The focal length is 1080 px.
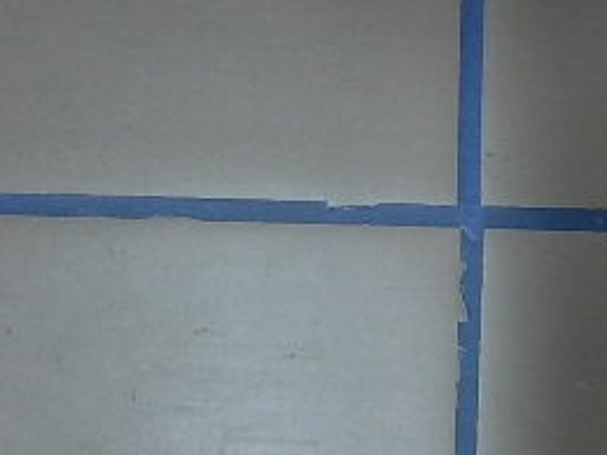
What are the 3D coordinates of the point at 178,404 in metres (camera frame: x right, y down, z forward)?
(-0.056, 0.080, 0.495)

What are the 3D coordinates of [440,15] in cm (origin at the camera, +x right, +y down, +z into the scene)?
(5.8, -9.0, 45.7)

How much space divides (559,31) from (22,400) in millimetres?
290

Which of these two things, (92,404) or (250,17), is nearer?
(250,17)

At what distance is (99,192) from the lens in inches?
19.27

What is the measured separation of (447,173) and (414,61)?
0.049 meters

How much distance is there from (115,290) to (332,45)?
14.5 centimetres

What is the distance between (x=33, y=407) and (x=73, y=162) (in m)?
0.114

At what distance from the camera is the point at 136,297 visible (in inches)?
19.38

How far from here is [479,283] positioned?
1.529ft

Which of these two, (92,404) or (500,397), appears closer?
(500,397)

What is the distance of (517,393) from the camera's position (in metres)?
0.469

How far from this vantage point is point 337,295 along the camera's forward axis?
477 mm

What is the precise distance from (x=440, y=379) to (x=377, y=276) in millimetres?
54

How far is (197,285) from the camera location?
48.7 centimetres

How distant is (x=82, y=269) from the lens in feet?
1.623

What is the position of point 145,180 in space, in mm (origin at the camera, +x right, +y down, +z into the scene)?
(-68, -20, 485)

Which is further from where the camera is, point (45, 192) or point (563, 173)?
point (45, 192)

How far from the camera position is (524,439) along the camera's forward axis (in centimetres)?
47.0

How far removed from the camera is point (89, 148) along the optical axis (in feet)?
1.600

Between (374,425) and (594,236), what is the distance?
0.421 ft
